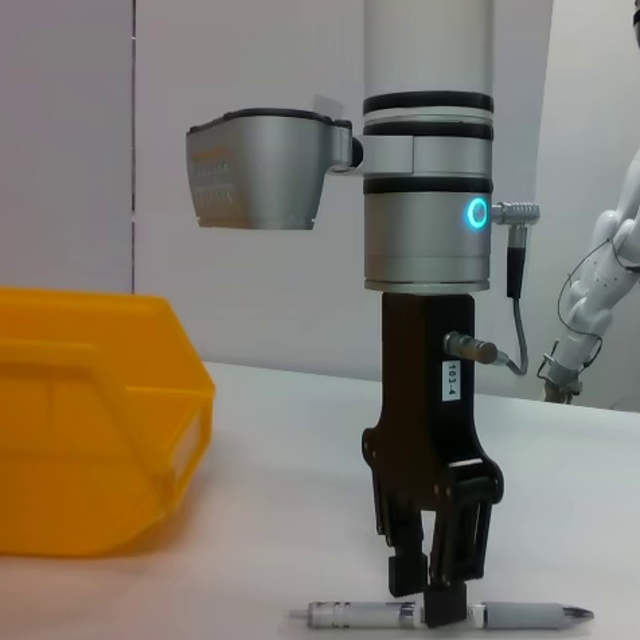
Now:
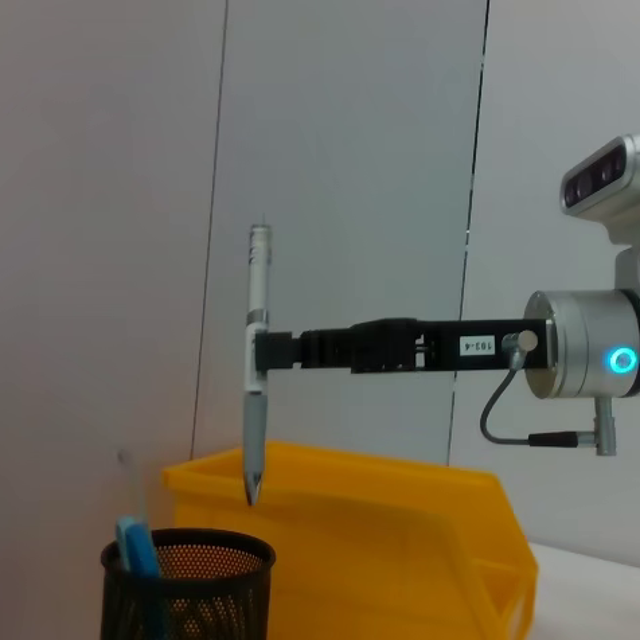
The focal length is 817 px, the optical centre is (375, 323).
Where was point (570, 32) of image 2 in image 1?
out of view
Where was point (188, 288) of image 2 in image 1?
out of view
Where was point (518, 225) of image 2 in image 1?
[188, 21]
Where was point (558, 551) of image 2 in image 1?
[251, 367]
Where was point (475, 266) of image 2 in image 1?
[144, 69]
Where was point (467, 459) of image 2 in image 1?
[152, 284]
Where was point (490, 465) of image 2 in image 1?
[177, 289]
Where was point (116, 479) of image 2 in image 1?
out of view
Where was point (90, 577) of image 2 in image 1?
out of view
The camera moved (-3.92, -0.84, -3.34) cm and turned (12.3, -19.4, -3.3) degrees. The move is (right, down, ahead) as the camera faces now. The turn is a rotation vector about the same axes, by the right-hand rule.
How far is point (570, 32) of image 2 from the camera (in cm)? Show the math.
In image 1: out of view, so can't triangulate
Depth by eye: about 85.9 cm
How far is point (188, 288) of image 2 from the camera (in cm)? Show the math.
In image 1: out of view, so can't triangulate
Depth by eye: about 55.8 cm
